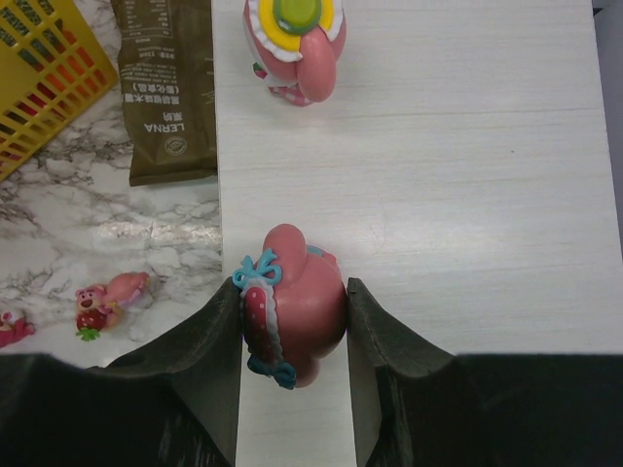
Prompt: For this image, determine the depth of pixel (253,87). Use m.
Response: 0.185 m

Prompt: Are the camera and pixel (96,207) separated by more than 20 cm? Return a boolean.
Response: true

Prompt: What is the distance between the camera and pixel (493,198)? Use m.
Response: 0.189 m

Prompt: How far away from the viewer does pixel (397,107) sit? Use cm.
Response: 18.9 cm

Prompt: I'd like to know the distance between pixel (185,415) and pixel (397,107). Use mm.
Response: 169 mm

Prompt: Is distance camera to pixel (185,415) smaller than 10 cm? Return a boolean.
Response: true

